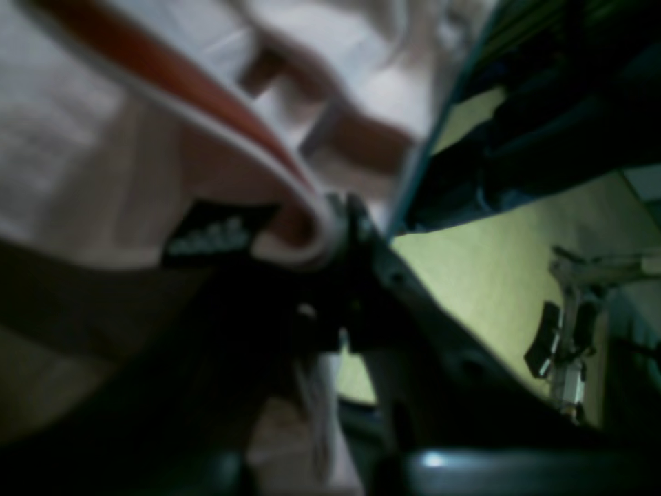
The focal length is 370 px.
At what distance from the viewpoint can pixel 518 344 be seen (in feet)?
5.015

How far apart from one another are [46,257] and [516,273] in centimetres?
172.3

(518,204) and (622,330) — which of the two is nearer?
(518,204)

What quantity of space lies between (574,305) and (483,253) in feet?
2.095

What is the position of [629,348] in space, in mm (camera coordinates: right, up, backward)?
(1565, -525, -1966)

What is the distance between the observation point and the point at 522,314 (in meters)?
1.580

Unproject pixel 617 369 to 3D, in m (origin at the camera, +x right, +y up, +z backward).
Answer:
(1.432, -0.606, -1.870)

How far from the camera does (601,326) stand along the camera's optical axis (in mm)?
1835

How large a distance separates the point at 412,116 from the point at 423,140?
0.055 ft

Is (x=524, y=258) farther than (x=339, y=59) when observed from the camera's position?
Yes

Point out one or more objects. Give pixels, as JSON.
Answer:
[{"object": "small black label", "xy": [216, 234]}]

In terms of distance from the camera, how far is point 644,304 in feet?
7.048

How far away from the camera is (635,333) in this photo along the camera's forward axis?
80.01 inches

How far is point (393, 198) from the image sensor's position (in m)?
0.223

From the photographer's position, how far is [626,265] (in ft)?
5.237

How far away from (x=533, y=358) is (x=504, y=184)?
997 mm

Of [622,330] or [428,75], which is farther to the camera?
[622,330]

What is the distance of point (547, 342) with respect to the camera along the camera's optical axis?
1.581 metres
